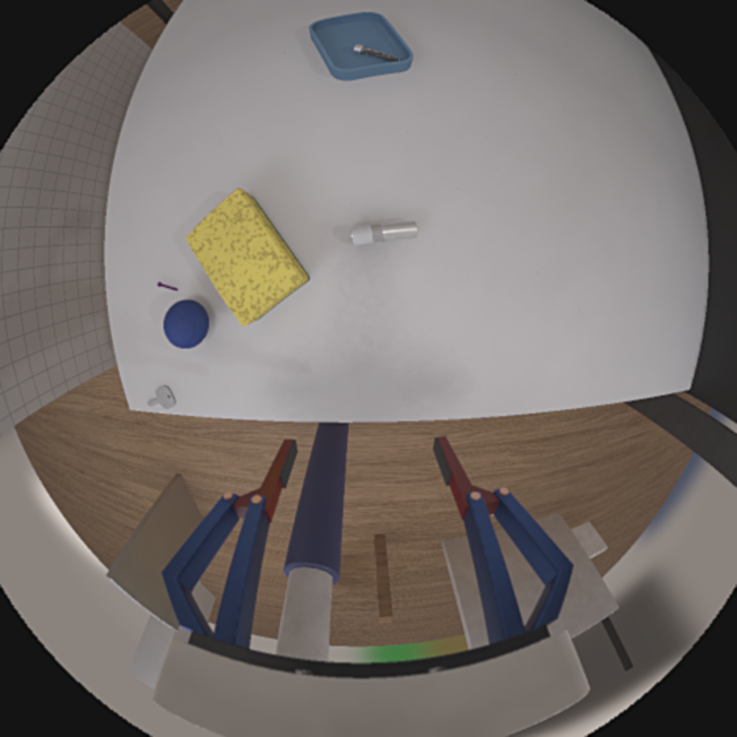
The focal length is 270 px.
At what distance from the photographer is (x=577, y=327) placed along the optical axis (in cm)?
22.0

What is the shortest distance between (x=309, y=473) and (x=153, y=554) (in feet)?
3.489

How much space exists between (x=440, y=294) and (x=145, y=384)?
1.064ft

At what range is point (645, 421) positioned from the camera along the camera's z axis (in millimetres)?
1103

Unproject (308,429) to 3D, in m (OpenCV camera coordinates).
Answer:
(-0.231, 0.236, 0.990)

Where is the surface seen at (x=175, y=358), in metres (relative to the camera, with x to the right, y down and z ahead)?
(-0.195, -0.010, 0.219)

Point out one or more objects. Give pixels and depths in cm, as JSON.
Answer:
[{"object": "ball", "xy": [186, 324], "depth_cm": 17.2}, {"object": "battery", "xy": [383, 232], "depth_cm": 17.9}, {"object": "key", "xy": [163, 398], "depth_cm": 23.0}, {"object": "sponge", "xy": [246, 257], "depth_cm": 16.6}]

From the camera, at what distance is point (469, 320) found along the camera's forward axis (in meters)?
0.217

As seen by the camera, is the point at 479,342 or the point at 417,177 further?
the point at 479,342

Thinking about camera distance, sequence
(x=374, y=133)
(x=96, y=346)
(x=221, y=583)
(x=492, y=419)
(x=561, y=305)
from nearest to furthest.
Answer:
(x=374, y=133), (x=561, y=305), (x=96, y=346), (x=492, y=419), (x=221, y=583)

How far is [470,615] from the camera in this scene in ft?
2.579

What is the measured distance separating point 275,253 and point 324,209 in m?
0.057

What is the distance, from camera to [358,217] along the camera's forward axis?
0.187 meters

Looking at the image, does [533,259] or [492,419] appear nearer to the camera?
[533,259]

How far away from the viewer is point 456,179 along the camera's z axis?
0.176 metres

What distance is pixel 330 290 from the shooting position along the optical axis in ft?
0.675

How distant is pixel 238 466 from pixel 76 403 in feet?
4.219

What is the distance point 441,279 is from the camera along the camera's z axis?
0.205m
